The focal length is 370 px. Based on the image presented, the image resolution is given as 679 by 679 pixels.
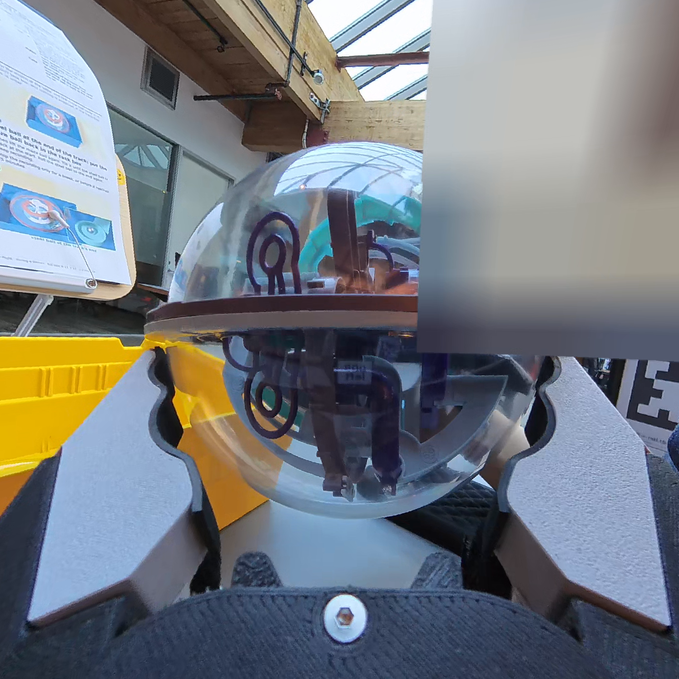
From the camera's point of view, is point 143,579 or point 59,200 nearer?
point 143,579

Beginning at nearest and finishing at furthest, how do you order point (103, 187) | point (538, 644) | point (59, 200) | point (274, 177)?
point (538, 644), point (274, 177), point (59, 200), point (103, 187)

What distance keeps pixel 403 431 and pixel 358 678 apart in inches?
2.84

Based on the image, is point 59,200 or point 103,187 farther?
point 103,187

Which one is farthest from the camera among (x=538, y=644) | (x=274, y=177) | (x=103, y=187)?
(x=103, y=187)

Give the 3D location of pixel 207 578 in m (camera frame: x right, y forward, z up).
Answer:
(-0.074, 0.201, -0.136)

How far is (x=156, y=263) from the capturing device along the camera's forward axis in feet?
15.902

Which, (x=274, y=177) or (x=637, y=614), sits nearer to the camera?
(x=637, y=614)

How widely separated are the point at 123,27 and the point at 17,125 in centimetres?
481.8

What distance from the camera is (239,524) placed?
28.0cm

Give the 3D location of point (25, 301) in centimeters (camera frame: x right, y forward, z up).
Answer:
(-385.5, 475.8, 43.4)

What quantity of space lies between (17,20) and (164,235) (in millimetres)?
4799

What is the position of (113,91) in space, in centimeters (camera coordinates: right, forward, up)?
(-226.5, 402.1, 248.2)

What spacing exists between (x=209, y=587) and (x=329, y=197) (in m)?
0.213

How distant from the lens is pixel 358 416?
10.9cm

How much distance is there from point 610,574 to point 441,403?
5.9cm

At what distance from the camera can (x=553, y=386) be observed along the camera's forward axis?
0.319 feet

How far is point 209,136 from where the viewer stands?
5117mm

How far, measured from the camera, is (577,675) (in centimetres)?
4.1

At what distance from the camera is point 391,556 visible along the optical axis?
0.275m

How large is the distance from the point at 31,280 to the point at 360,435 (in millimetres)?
491

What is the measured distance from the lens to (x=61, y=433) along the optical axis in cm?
33.8

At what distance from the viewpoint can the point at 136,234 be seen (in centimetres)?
455.7
